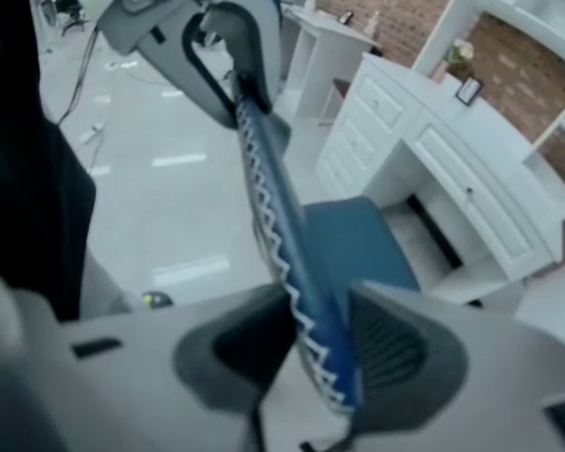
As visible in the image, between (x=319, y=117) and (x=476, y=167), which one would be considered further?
(x=319, y=117)

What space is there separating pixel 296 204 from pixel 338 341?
0.07 metres

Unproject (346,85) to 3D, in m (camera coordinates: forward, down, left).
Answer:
(1.259, -1.060, -0.462)

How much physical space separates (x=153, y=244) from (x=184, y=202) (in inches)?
9.68

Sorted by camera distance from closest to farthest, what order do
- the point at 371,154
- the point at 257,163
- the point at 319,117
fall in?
the point at 257,163
the point at 371,154
the point at 319,117

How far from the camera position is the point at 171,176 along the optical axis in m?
1.04

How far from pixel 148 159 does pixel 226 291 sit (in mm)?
843

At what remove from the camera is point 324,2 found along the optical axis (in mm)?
1408

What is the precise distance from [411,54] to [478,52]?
1.635ft

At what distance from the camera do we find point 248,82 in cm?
15.4

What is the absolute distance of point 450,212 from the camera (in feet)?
3.40

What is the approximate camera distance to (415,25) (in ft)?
2.54

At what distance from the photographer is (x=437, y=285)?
39.55 inches

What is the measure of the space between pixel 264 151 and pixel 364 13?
210.6 centimetres

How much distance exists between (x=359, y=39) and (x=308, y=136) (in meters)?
0.83

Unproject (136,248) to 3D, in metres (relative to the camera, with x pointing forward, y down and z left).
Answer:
(0.852, 0.119, 0.644)

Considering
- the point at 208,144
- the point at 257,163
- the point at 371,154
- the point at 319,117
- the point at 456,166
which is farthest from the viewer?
the point at 319,117

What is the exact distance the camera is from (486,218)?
41.8cm

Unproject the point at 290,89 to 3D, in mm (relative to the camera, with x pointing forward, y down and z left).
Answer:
(1596, -1223, -35)

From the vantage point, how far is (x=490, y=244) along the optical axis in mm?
420

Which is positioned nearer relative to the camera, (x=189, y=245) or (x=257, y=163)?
(x=257, y=163)

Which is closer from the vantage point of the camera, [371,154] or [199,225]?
[371,154]

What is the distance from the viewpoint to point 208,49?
191.4 cm
